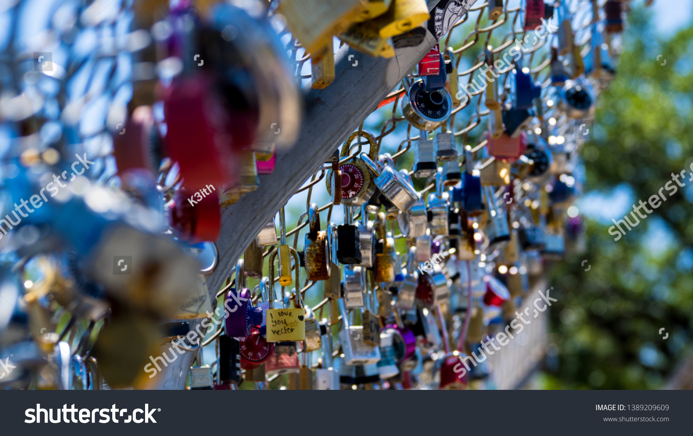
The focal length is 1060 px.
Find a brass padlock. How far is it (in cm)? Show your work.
Pixel: (316, 247)
Endpoints: (313, 203), (319, 279)
Apparent size = √((319 − 313)² + (279 − 203)²) = 76 px
True size ≈ 6.9 cm
Distance from the camera = focal length × true size / apparent size = 1060 × 6.9 / 76 = 96.2 cm
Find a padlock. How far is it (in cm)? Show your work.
Pixel: (286, 316)
Endpoints: (286, 340), (290, 248)
Apparent size = √((290 − 286)² + (340 − 248)²) = 92 px
True size ≈ 7.9 cm
Distance from the camera = focal length × true size / apparent size = 1060 × 7.9 / 92 = 91.0 cm
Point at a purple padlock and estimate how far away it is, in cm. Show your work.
Pixel: (240, 307)
Endpoints: (239, 260), (242, 337)
Apparent size = √((242 − 239)² + (337 − 260)²) = 77 px
True size ≈ 6.6 cm
Distance from the camera = focal length × true size / apparent size = 1060 × 6.6 / 77 = 90.9 cm
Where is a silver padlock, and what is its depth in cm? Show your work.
Pixel: (355, 343)
Endpoints: (339, 300), (366, 364)
Apparent size = √((366 − 339)² + (364 − 300)²) = 69 px
True size ≈ 6.7 cm
Distance from the camera = focal length × true size / apparent size = 1060 × 6.7 / 69 = 102.9 cm
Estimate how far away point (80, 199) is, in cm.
57.3
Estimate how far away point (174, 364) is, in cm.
75.1
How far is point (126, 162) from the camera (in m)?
0.600
